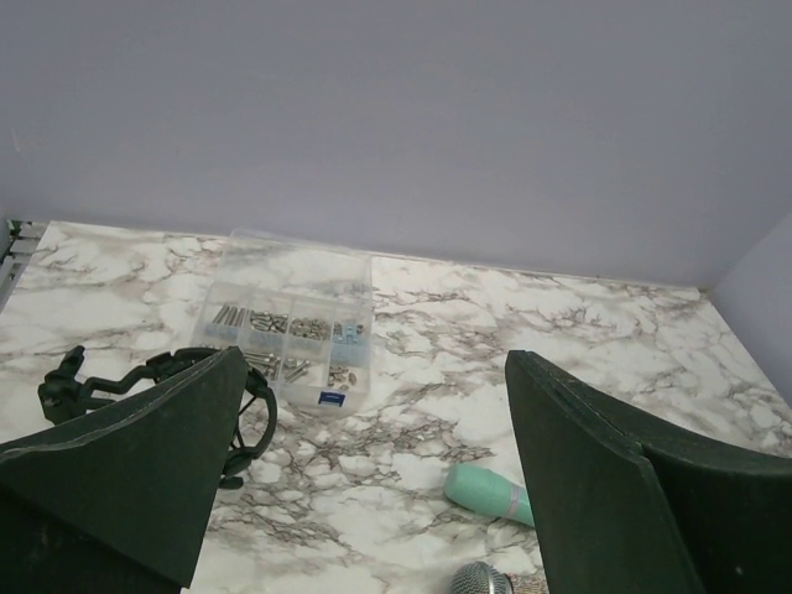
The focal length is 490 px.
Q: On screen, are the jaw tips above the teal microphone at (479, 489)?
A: Yes.
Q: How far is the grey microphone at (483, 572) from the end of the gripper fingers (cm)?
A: Looks like 36.6 centimetres.
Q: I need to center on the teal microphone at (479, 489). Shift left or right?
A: My answer: right.
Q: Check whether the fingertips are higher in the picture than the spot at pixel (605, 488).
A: Yes.
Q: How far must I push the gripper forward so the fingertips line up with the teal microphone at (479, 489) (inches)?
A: Around 3.5 inches to go.
